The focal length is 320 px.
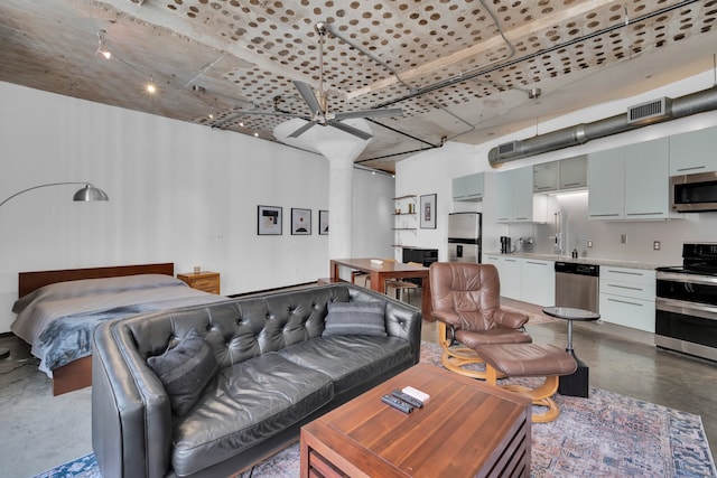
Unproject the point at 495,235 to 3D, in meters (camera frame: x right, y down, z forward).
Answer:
(2.59, -0.06, 6.00)

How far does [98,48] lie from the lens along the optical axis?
317 cm

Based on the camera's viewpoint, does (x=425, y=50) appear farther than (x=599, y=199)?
No

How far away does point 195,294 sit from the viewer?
3756 millimetres

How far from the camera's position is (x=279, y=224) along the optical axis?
22.7 ft

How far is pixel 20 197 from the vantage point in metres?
4.01

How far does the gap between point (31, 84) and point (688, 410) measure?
7515 mm

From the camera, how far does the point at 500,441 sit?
1.35 meters

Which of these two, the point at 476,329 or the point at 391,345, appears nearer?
the point at 391,345

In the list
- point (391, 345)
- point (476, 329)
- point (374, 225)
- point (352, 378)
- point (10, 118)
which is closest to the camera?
point (352, 378)

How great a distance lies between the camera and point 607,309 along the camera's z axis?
405cm

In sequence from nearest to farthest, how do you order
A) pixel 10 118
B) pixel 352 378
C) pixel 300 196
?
pixel 352 378, pixel 10 118, pixel 300 196

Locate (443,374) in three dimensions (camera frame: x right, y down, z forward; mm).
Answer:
(520, 833, 1956)

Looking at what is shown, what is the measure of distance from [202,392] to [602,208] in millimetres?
5050

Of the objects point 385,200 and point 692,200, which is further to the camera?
point 385,200

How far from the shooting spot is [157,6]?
2611 mm

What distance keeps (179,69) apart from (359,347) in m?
3.62

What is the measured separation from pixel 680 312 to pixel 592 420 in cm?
214

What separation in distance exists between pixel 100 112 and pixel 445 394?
5759 mm

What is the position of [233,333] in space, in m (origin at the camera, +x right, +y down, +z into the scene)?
(-0.90, 0.68, 2.28)

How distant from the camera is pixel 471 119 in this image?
5.00 meters

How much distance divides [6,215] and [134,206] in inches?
53.4

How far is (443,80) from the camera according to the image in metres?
3.72
